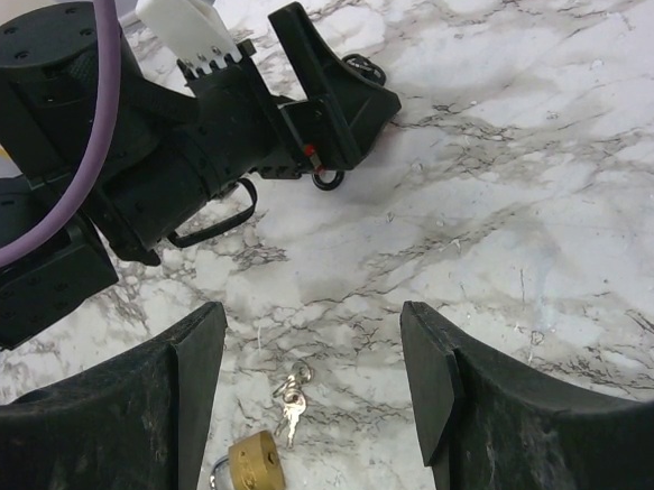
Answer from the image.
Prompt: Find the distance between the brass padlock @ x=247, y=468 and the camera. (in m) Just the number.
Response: 0.346

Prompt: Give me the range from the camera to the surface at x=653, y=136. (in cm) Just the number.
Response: 25.8

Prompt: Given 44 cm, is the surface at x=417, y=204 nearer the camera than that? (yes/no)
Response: yes

